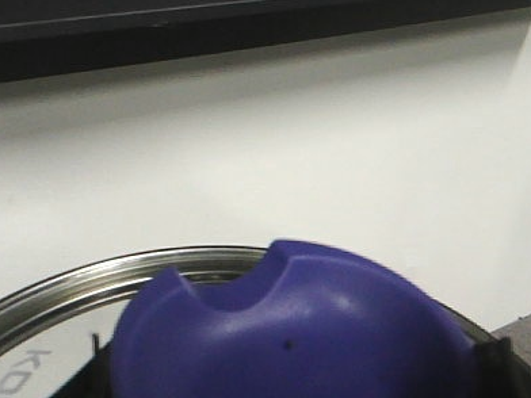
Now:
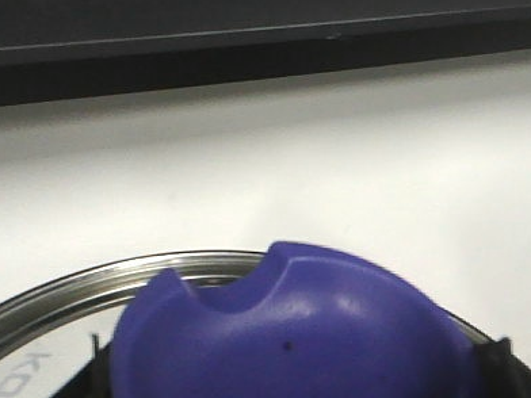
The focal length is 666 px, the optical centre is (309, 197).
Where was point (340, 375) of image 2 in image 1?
moved
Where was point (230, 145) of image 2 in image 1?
[72, 142]
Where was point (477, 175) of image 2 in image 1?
[334, 157]
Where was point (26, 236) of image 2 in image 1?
out of view
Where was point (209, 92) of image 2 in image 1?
[41, 88]
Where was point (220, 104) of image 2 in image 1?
[55, 100]
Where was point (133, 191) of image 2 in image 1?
out of view
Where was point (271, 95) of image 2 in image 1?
[112, 88]
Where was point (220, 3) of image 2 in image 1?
out of view
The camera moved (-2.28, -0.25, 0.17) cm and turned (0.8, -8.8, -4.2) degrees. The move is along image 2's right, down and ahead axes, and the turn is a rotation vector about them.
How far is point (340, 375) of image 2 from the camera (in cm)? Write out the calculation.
Match in image 1: it moved, so can't triangulate
Estimated depth: about 11.5 cm
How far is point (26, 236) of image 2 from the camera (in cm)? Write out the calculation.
Match in image 1: out of view, so can't triangulate
Estimated depth: about 32.7 cm
